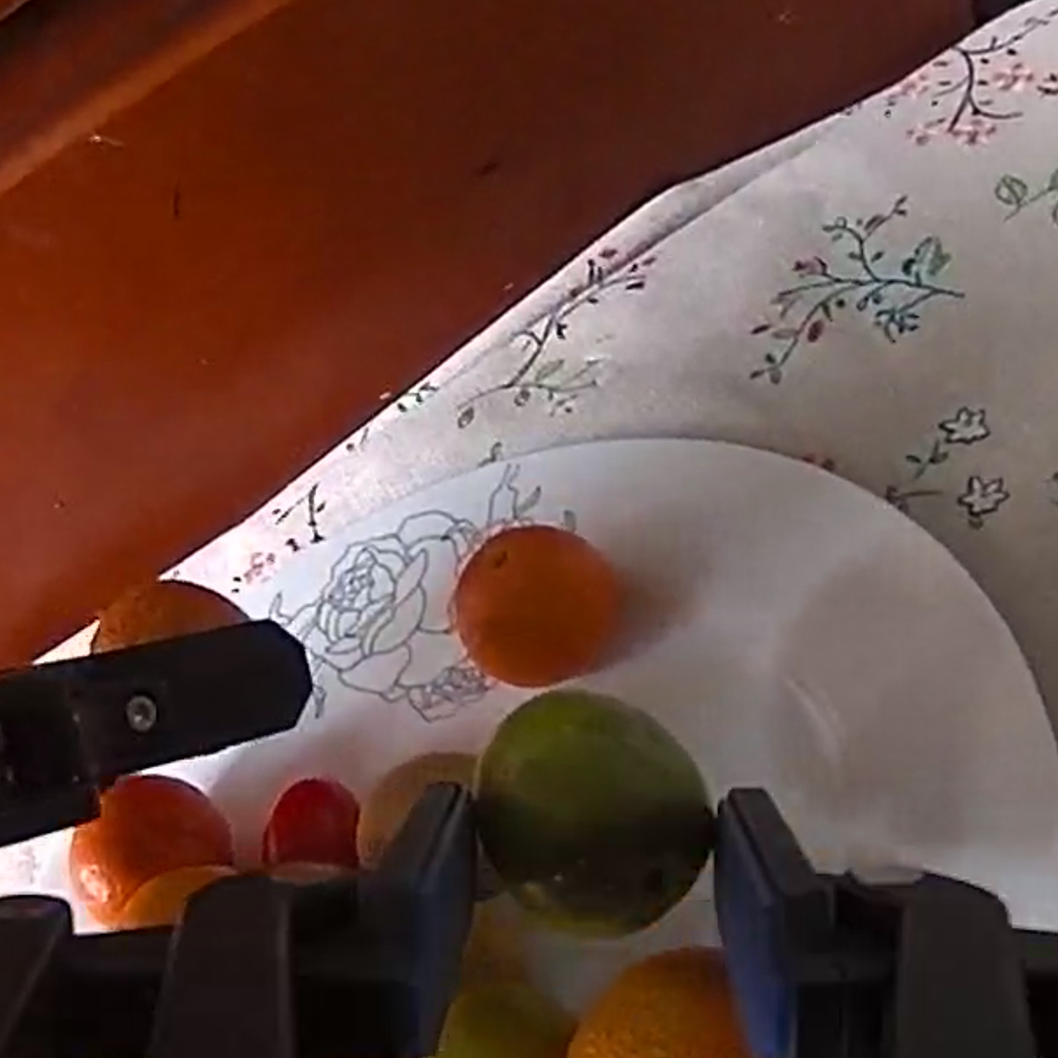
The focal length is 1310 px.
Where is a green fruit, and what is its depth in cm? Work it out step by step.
Position in the image: (590, 799)
Opposite edges: (500, 725), (678, 902)
Apparent span = sqrt((678 - 500)^2 + (902 - 725)^2) = 251 px
Real span ≈ 2.7 cm
Depth = focal length * real span / apparent span = 1310 * 2.7 / 251 = 14.1 cm
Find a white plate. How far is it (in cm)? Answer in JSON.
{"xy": [804, 641], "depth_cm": 21.6}
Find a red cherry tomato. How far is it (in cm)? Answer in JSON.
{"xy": [318, 822], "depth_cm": 22.3}
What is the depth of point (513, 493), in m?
0.269
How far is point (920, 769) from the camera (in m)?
0.188
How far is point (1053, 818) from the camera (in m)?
0.168
